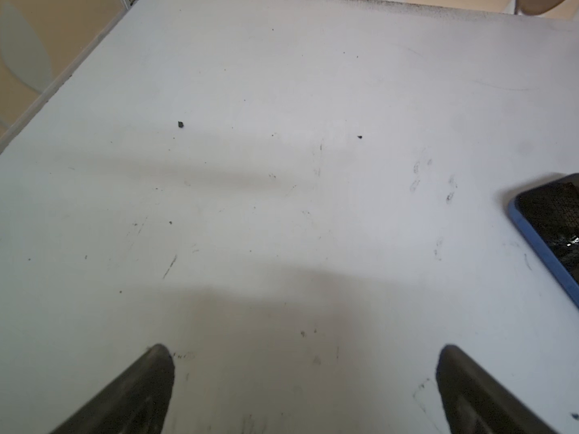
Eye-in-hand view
nearest to cam (point column 133, row 351|point column 10, row 187): point column 133, row 351
nearest to cam (point column 356, row 49|point column 335, row 300): point column 335, row 300
nearest to cam (point column 101, row 432|point column 32, row 249): point column 101, row 432
nearest to cam (the bare white table at column 255, row 175|point column 191, row 333): point column 191, row 333
